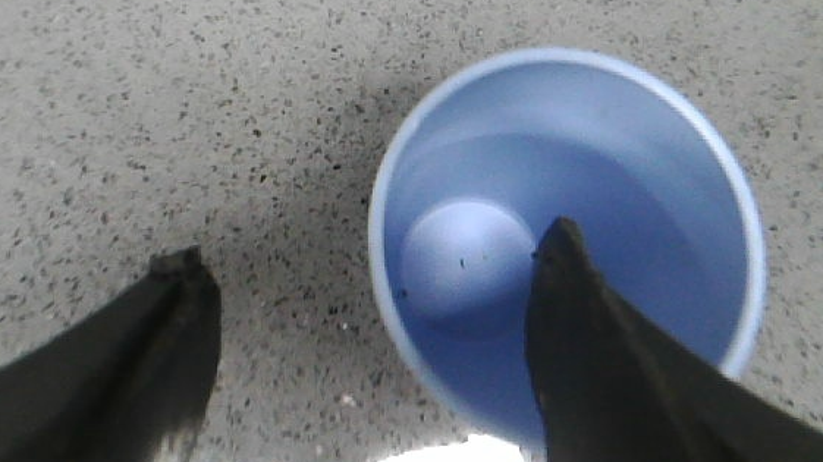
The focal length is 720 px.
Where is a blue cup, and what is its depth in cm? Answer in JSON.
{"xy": [537, 134], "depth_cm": 19.1}
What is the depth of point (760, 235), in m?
0.142
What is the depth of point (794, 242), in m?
0.254
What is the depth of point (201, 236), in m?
0.241
